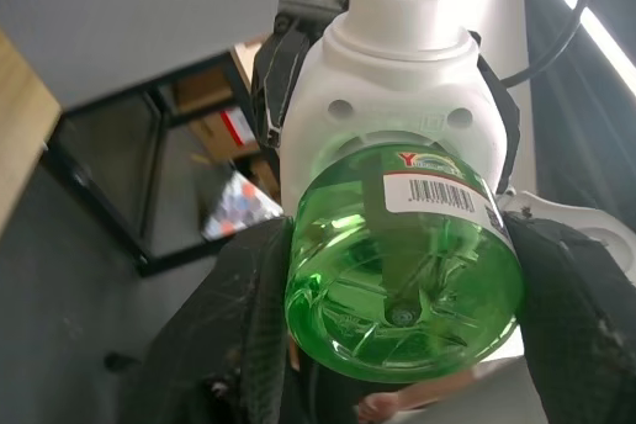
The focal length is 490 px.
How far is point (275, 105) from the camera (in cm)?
13.0
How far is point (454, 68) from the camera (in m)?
0.103
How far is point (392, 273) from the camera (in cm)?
8.1
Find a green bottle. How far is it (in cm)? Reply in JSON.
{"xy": [406, 281], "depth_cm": 8.2}
